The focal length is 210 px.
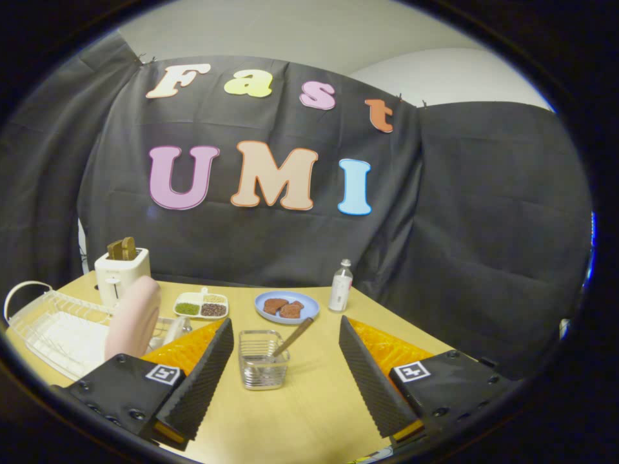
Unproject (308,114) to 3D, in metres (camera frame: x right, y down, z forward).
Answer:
(0.009, -0.653, 0.873)

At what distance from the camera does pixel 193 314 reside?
1.512 ft

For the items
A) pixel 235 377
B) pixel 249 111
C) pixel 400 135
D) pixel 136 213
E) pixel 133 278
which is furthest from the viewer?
pixel 400 135

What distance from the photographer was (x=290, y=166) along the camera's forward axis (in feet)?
2.88

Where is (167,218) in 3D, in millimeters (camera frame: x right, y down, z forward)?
(-582, -70, 733)

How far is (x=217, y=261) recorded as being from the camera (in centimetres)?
83.2

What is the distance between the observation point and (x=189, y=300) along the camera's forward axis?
0.53 metres

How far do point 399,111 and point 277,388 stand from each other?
5.115 ft

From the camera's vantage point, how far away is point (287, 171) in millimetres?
877

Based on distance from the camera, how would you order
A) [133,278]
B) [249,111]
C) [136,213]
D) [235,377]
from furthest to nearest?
[249,111] → [136,213] → [133,278] → [235,377]

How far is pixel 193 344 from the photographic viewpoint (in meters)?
0.09

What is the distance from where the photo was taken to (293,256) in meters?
0.93

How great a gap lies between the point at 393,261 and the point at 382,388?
3.632 feet

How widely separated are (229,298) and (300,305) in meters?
0.24

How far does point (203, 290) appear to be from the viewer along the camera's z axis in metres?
0.62

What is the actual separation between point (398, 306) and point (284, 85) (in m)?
1.51

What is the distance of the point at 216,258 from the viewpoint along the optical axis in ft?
2.72

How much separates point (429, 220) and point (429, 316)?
57.7 cm

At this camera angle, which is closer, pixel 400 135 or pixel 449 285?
pixel 449 285

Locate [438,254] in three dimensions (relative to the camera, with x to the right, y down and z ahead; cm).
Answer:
(66.4, 12.5, 93.4)

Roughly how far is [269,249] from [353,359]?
0.82m

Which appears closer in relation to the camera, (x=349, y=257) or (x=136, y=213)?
(x=136, y=213)
